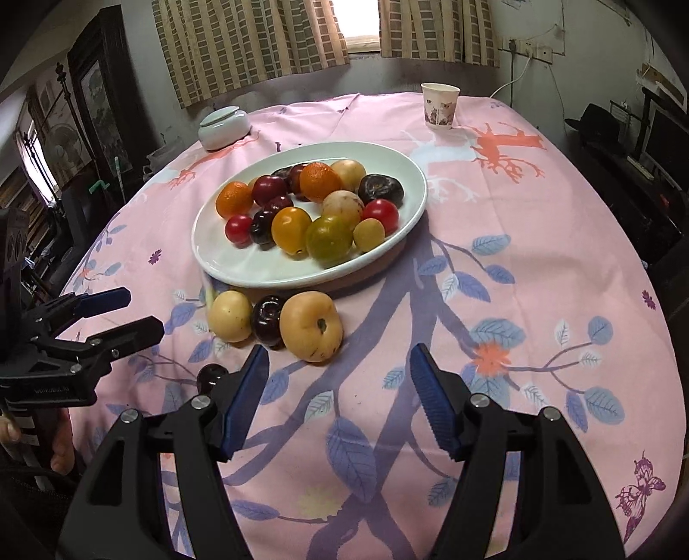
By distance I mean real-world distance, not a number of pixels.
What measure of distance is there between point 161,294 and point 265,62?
44.08 inches

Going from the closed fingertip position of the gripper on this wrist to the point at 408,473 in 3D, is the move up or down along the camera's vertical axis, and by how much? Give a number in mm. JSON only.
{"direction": "down", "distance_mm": 74}

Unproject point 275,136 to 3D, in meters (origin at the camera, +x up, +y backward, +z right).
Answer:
(0.307, -0.488, -0.139)

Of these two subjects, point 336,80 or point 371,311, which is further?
point 336,80

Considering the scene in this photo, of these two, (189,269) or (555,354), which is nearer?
(555,354)

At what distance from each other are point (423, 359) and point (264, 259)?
0.185 meters

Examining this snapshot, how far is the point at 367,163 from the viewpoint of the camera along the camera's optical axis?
0.315 meters

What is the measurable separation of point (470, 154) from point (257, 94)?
1197 millimetres

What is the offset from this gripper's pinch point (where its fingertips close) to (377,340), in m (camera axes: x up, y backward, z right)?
(-0.004, -0.053, 0.024)

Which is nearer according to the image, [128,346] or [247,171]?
[128,346]

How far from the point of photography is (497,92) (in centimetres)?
76.4

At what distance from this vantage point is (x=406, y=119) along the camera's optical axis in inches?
17.81

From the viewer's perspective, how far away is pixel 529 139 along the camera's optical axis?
1.076ft

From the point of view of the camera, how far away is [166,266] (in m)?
0.281

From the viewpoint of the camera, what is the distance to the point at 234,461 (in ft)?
0.436

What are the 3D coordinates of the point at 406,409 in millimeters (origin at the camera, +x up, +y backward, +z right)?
(-78, -146, 40)

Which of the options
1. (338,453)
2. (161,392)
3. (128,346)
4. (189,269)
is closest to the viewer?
(128,346)

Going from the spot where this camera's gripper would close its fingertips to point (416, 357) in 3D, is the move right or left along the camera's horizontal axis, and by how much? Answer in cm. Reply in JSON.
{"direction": "right", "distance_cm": 3.3}

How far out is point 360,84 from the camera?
933 millimetres

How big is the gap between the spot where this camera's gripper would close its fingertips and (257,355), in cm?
4.3

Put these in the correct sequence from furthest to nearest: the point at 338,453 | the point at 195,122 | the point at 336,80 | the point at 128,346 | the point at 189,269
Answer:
the point at 195,122 > the point at 336,80 > the point at 189,269 > the point at 338,453 > the point at 128,346

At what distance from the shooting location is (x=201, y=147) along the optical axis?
0.586 m

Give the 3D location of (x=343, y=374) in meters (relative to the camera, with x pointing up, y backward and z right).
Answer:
(-0.061, -0.168, 0.002)

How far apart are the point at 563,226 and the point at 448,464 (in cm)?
25.3

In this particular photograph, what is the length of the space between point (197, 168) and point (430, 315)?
552mm

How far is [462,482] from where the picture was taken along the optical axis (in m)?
0.045

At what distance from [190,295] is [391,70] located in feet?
3.822
